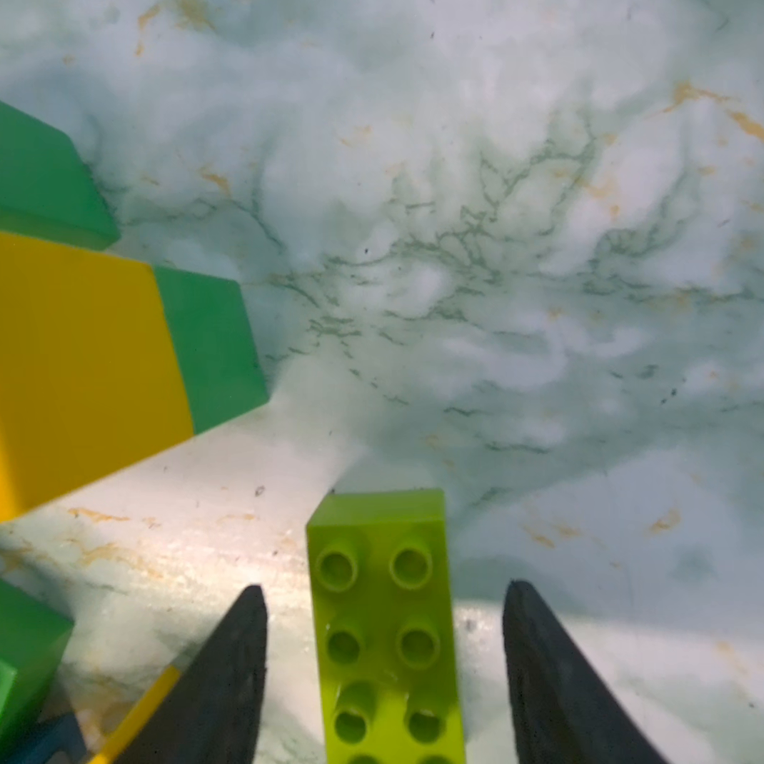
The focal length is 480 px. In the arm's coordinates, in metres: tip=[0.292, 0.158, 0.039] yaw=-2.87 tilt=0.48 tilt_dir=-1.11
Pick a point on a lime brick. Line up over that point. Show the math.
Lime brick: pixel (383, 661)
Where the gripper would land: (375, 612)
Gap right in the picture ≈ 0.002 m
Gap up in the picture ≈ -0.006 m
Picture right, in the arm's axes = (cos(yaw), sin(yaw)) = (cos(-2.87), sin(-2.87)) = (-0.963, -0.268)
Picture up, in the arm's axes = (-sin(yaw), cos(yaw)) = (0.268, -0.963)
Move = gap right * picture right + gap up * picture up = 0.002 * (-0.963, -0.268) + (-0.006) * (0.268, -0.963) = (-0.004, 0.005) m
New position = tip + move = (0.292, 0.158) + (-0.004, 0.005) = (0.288, 0.163) m
Length of the move = sqrt((-0.004)^2 + 0.005^2) = 0.006 m
Lined up to begin with (within 0.02 m)? 0.006 < 0.02, so yes
